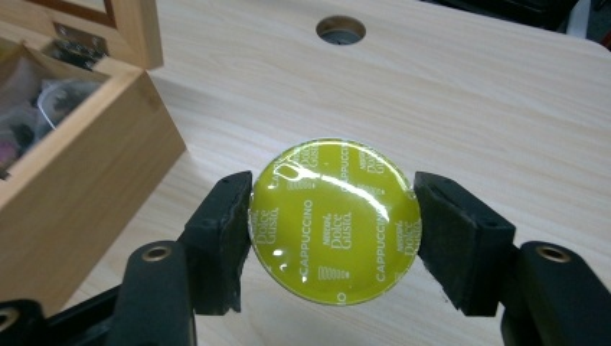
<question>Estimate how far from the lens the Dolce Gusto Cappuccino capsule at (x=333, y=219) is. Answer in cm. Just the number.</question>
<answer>8</answer>
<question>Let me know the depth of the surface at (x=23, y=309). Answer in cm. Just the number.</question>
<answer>5</answer>
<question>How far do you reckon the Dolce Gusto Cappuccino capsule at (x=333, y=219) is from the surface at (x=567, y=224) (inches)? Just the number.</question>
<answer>8</answer>
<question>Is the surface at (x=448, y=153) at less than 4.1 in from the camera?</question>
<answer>no</answer>
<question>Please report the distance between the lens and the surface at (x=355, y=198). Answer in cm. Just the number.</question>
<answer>9</answer>
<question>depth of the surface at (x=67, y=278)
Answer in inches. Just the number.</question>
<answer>7</answer>
